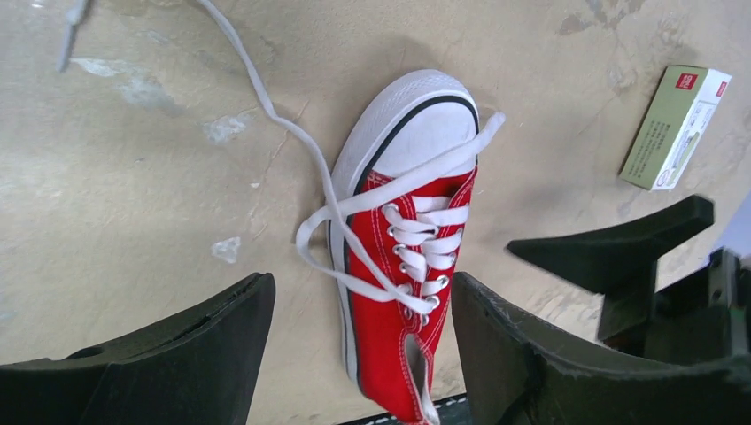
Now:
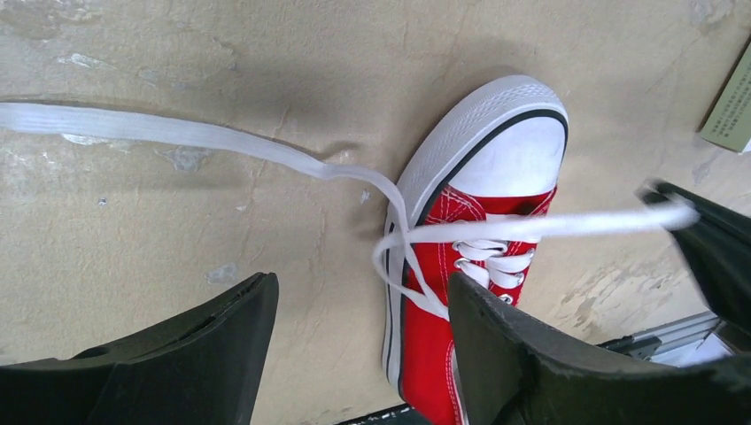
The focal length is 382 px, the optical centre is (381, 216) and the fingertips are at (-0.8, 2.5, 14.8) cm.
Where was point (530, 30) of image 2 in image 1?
[495, 70]
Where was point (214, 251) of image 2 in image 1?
[223, 223]
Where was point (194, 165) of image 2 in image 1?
[223, 139]
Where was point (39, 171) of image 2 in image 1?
[95, 124]
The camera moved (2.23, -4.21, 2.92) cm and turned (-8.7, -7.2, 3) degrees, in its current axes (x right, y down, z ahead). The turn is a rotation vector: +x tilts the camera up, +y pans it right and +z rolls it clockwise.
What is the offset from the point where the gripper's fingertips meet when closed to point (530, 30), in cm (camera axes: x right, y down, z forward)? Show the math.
In image 1: (495, 70)
Lens distortion: small
With the camera's turn undone = (495, 70) rotated by (8.7, 7.2, -3) degrees = (550, -19)
Disparity in y = -19 - 30 = -49 px
Pixels from centre = -19 - 216 = -235 px
Depth = (focal length * move down - pixels from centre * move ahead) / disparity = (382 * (-4.21) - (-235) * 2.92) / (-49) = (-1608.22 - (-686.2)) / (-49) = -922.02 / (-49) = 18.8 cm
Right of the camera ≈ 7.5 cm
Down from the camera ≈ -9.3 cm
From the fingertips = (right, down, depth) - fingertips = (7.5, -9.3, 18.8) - (-0.8, 2.5, 14.8) = (8.3, -11.8, 4.0) cm
Between the fingers? no
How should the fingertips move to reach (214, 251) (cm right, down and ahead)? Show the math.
In image 1: (223, 223)
Lens distortion: small
With the camera's turn undone = (223, 223) rotated by (8.7, 7.2, -3) degrees = (275, 172)
Disparity in y = 172 - 251 = -79 px
Pixels from centre = 172 - 216 = -44 px
Depth = (focal length * move down - pixels from centre * move ahead) / disparity = (382 * (-4.21) - (-44) * 2.92) / (-79) = (-1608.22 - (-128.48)) / (-79) = -1479.74 / (-79) = 18.7 cm
Right of the camera = (x - centre x) * depth / focal length = (214 - 381) * 18.7 / 382 = -8.2 cm
Down from the camera = (y - centre y) * depth / focal length = (251 - 216) * 18.7 / 382 = 1.7 cm
From the fingertips = (right, down, depth) - fingertips = (-8.2, 1.7, 18.7) - (-0.8, 2.5, 14.8) = (-7.4, -0.8, 3.9) cm
Between the fingers? no
